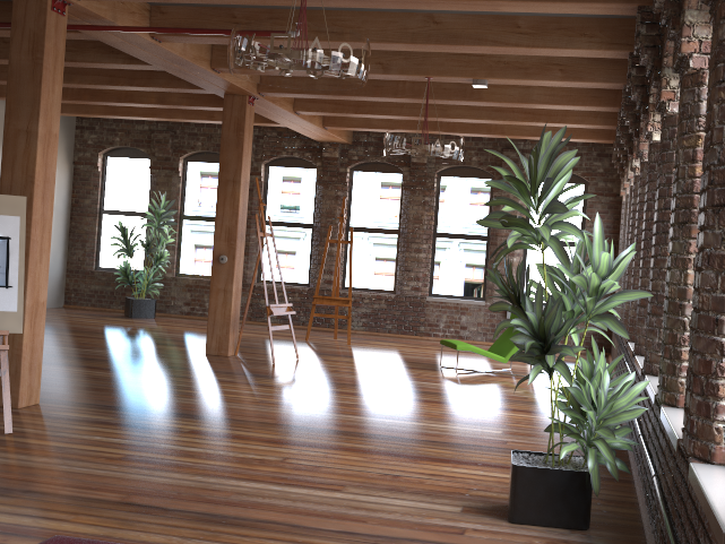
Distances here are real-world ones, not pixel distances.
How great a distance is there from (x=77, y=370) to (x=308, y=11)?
4126mm

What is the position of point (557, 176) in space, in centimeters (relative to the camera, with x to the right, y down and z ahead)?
(102, -50, 523)

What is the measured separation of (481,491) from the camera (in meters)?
5.90

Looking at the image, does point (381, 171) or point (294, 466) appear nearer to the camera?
point (294, 466)

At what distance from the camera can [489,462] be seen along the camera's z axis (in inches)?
266

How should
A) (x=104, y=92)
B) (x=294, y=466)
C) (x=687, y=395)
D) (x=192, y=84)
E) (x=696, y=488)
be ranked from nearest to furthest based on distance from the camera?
(x=696, y=488)
(x=687, y=395)
(x=294, y=466)
(x=192, y=84)
(x=104, y=92)

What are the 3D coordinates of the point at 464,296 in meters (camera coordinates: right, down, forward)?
(1.66, 0.40, 16.24)

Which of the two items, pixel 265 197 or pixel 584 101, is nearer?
pixel 584 101

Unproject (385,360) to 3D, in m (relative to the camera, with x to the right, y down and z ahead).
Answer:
(0.29, 1.11, 12.67)

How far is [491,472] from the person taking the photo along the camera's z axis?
21.2ft

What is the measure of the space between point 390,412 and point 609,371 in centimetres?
333

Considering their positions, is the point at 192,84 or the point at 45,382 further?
the point at 192,84

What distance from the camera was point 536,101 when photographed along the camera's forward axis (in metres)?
11.0

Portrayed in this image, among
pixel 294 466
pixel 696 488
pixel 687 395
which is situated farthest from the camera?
pixel 294 466

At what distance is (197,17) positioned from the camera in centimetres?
880

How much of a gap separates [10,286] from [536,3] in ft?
13.2

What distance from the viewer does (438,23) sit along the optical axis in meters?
8.33

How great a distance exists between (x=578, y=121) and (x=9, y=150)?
723 cm

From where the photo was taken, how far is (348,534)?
4838mm

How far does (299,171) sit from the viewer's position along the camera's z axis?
16.9 metres

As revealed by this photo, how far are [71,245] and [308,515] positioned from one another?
44.2 feet

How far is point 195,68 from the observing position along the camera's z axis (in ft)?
33.5

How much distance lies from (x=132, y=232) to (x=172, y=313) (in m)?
1.59
